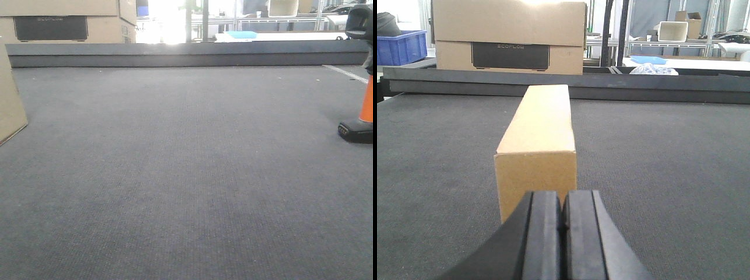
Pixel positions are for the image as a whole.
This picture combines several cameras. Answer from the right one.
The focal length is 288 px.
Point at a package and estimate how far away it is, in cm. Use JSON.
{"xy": [538, 146], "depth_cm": 18.6}
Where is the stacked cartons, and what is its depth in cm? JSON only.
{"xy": [507, 38], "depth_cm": 89.0}
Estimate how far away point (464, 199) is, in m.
0.392
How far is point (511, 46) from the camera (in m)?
0.900
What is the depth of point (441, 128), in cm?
64.3
